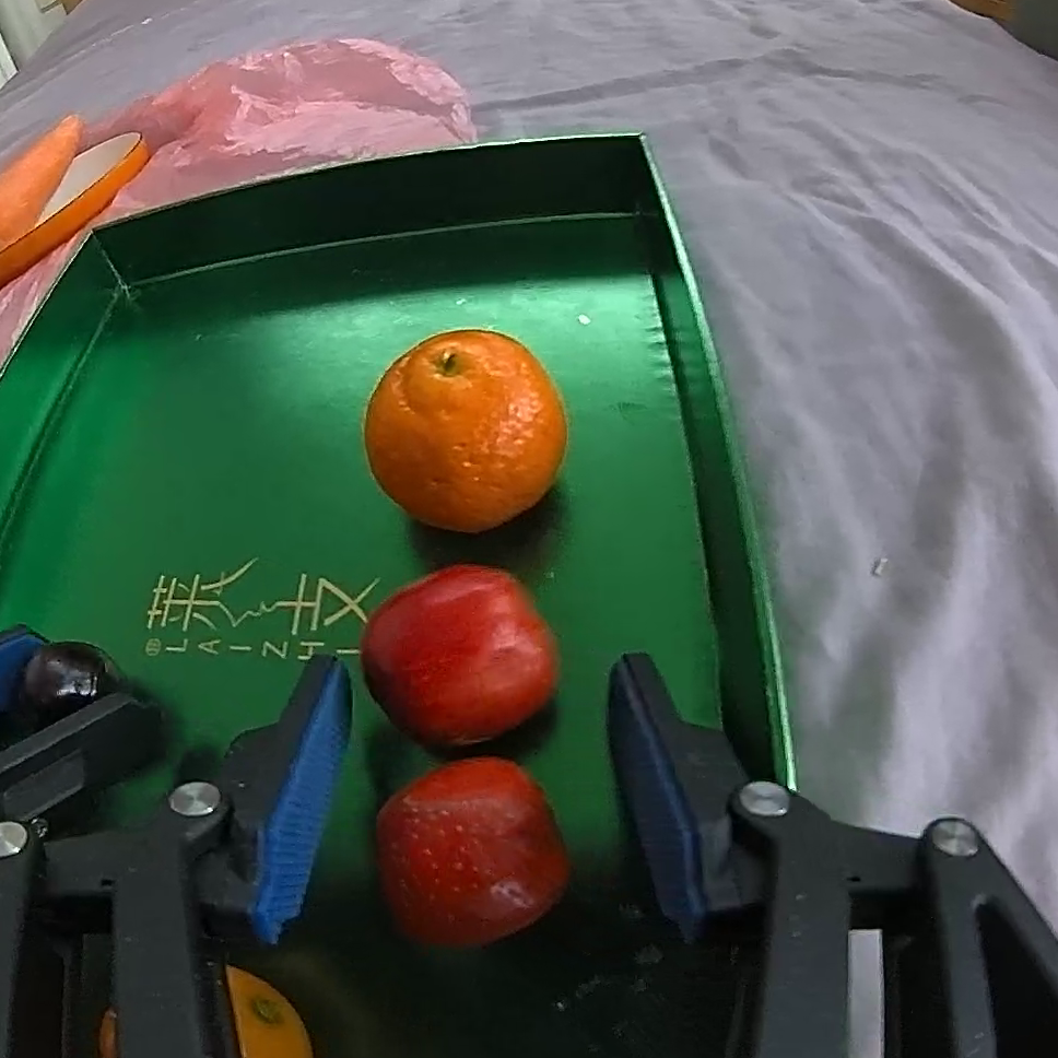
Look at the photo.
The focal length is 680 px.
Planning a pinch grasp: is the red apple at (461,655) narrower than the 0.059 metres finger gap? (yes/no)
Yes
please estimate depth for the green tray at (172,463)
18.4 centimetres
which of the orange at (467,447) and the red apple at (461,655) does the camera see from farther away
The orange
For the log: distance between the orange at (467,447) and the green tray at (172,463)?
10.3 centimetres
